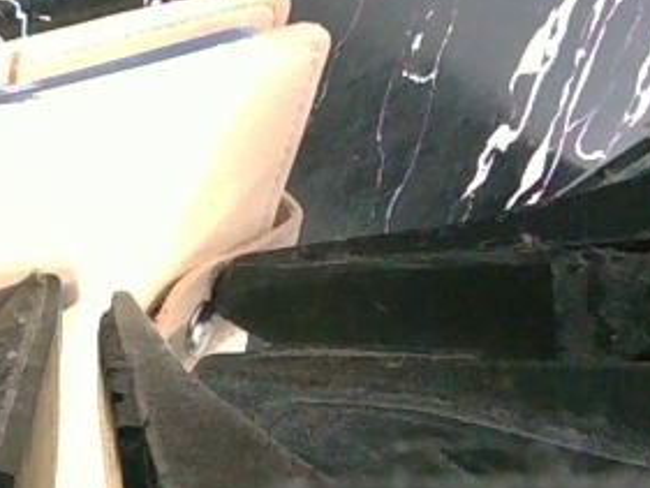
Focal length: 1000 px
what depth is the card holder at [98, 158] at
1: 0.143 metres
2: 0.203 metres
1
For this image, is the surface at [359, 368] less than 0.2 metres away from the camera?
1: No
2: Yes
2
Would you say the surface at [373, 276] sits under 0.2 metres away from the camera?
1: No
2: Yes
2
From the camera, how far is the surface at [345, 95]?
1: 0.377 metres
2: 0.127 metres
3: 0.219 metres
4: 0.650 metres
3
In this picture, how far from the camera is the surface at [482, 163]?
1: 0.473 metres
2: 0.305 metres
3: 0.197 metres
2
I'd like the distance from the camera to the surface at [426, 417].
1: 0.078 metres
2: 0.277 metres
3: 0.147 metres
3
